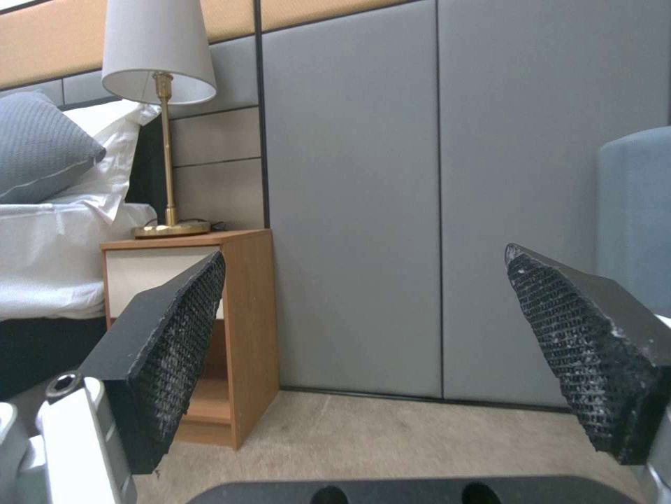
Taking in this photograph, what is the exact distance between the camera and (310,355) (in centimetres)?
110.8

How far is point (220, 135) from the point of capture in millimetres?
1082

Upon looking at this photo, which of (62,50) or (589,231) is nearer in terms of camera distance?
(589,231)

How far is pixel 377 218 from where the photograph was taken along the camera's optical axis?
0.969 m

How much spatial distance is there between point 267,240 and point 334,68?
42.4 centimetres

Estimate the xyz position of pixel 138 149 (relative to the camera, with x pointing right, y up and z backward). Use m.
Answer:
(-0.643, 0.253, -1.097)

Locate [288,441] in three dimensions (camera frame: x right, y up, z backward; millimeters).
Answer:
(-131, -382, -919)

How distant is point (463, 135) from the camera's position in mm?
857

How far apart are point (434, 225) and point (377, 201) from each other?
0.163 metres

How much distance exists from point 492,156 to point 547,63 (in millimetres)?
188

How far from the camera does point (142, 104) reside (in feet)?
3.436

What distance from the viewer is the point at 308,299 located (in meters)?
1.075

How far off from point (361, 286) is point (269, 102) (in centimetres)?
49.7

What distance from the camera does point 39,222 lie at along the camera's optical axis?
75.2 centimetres

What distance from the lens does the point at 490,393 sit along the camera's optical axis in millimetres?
958

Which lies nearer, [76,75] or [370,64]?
[370,64]

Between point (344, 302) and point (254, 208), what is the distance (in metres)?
0.363

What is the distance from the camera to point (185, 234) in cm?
91.8

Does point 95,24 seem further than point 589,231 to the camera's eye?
Yes

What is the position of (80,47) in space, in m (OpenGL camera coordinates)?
(-0.969, 0.581, -1.269)

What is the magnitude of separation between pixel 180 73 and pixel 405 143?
0.612 meters
